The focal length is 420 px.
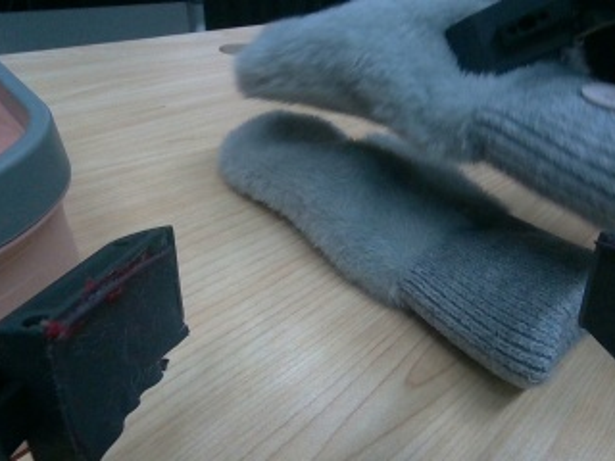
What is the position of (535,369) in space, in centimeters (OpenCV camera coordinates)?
(7.4, 4.5, 12.9)

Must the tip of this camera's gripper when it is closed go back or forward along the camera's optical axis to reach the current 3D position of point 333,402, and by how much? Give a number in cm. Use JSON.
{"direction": "forward", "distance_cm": 3.3}

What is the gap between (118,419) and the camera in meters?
0.07

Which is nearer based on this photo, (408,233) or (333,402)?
(333,402)

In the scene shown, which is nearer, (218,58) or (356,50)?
(356,50)

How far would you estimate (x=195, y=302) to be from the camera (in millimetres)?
180

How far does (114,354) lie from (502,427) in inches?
5.08

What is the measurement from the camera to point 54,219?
110mm

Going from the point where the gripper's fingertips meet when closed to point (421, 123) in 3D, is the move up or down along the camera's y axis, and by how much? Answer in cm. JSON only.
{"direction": "up", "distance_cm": 4.6}

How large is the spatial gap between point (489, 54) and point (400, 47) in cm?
3.2

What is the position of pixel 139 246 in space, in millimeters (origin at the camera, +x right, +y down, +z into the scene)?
(-30, 3, 77)

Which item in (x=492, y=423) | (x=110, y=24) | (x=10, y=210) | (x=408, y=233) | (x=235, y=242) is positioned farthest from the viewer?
(x=110, y=24)

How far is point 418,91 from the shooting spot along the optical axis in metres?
0.15

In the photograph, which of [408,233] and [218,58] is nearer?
[408,233]

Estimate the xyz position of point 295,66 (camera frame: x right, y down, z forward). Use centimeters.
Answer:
(-0.5, -7.1, 18.1)

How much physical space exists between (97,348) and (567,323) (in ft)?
0.46

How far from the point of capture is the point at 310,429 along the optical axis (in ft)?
0.45

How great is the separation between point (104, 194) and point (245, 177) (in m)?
0.08

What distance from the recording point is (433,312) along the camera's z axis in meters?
0.16

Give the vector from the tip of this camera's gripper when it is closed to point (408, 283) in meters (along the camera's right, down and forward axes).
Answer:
(0.022, 0.014, 0.055)

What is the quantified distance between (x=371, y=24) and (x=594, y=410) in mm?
167

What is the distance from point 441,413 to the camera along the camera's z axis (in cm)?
14.2

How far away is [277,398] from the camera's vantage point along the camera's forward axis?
147 millimetres

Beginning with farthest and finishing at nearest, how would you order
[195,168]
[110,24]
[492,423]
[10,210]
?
[110,24], [195,168], [492,423], [10,210]

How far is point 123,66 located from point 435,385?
406 millimetres

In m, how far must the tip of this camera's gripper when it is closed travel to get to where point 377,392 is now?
0.06

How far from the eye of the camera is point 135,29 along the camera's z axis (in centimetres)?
129.9
